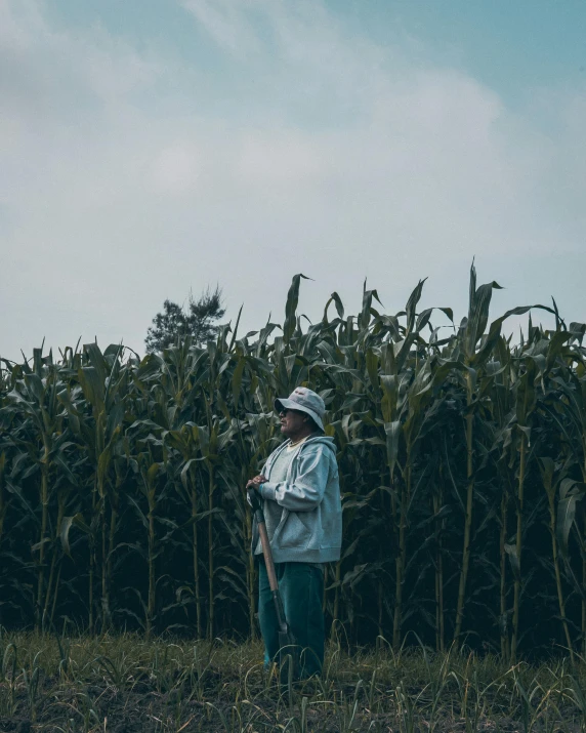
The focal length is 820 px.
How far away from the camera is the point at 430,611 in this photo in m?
5.95

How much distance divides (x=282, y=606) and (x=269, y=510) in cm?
54

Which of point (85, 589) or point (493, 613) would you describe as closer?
point (493, 613)

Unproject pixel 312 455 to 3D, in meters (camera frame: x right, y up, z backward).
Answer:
(0.11, -0.50, -4.55)

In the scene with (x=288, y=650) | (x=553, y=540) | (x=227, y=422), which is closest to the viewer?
(x=288, y=650)

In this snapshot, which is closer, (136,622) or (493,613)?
(493,613)

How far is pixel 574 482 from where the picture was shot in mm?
5352

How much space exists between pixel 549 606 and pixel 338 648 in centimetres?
155

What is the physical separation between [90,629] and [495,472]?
334 centimetres

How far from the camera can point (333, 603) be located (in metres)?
5.94

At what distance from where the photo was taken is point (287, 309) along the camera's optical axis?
22.0 feet

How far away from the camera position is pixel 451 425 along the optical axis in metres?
5.97

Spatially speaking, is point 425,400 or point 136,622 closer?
point 425,400

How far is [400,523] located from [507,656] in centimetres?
113

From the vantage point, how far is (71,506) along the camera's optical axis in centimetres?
684

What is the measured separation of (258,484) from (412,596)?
189cm

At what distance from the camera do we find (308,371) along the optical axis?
6312 mm

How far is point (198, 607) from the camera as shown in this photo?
20.5 ft

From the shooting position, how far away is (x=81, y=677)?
172 inches

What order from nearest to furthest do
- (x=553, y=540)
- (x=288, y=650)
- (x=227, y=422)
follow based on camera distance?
(x=288, y=650)
(x=553, y=540)
(x=227, y=422)

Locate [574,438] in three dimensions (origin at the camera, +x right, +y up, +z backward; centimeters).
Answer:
(192, -49, -560)

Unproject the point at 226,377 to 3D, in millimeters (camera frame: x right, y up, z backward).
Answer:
(-547, -93, -6781)

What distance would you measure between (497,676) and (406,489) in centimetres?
143
